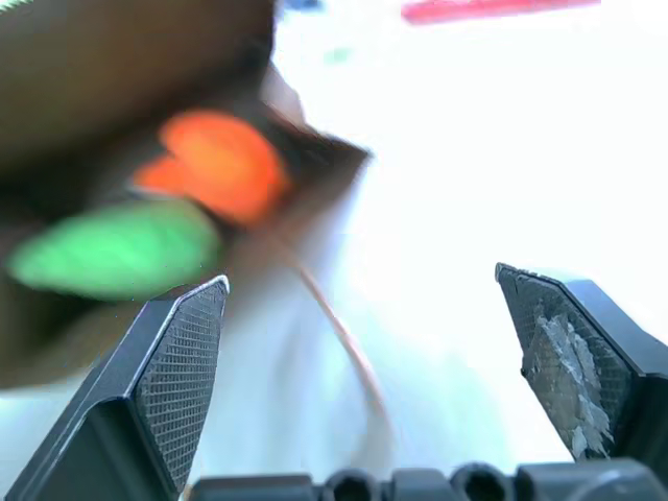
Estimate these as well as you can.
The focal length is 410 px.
estimated depth of the point at <427, 118> = 29.0 centimeters
nearer item, the point at <398, 19> vs the point at <216, 188> = the point at <216, 188>
closest to lens, the point at <447, 185> or the point at <557, 224> = the point at <557, 224>
the point at <117, 450> z-depth = 6.1 centimeters
camera-to-point at <452, 404> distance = 15.3 centimeters
the point at <447, 185>–the point at <557, 224> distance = 6.3 centimeters
